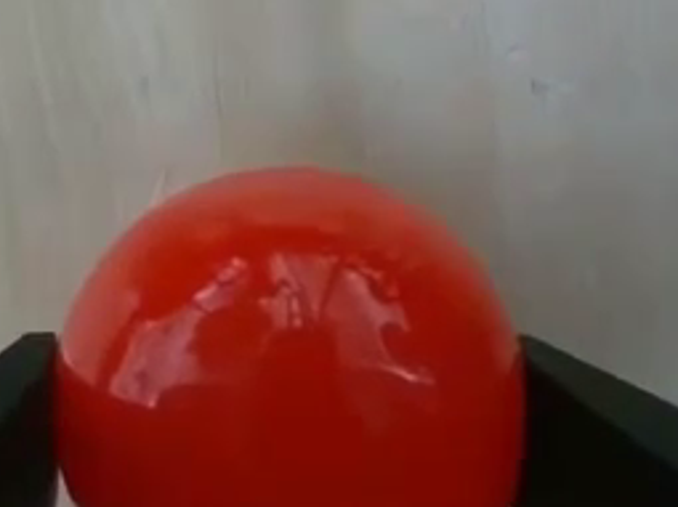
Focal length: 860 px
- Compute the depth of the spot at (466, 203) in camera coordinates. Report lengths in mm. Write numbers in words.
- One hundred ten millimetres
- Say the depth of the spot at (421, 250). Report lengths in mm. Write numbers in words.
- Eighty-nine millimetres
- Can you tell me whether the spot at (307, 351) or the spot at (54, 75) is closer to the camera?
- The spot at (307, 351)
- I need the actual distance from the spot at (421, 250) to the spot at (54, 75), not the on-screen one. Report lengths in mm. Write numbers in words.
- Fifty-one millimetres
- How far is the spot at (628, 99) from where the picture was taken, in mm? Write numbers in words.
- One hundred nine millimetres
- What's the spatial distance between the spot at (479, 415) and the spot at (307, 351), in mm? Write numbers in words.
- Nineteen millimetres
